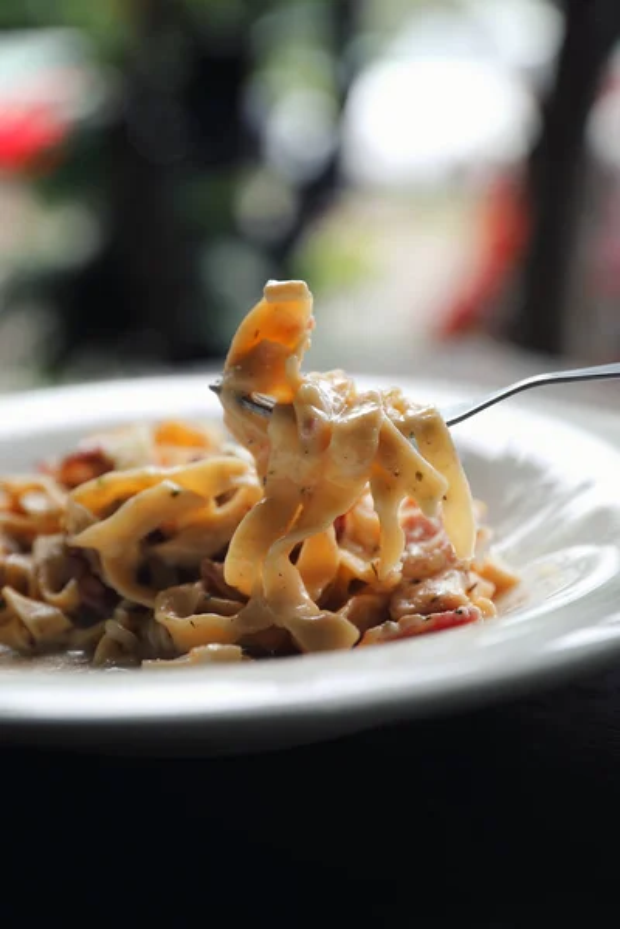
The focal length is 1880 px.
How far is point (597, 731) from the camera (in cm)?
55.1
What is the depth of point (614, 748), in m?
0.542
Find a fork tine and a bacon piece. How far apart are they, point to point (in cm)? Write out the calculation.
Fork tine: at (248, 401), depth ≈ 62.5 cm
Bacon piece: at (420, 626), depth ≈ 59.7 cm
Difference across the image ≈ 9.1 cm
Depth difference = 62.5 - 59.7 = 2.8 cm
Distance = √(difference across the image² + depth difference²) = √(9.1² + 2.8²) = 9.5 cm
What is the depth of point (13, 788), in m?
0.535
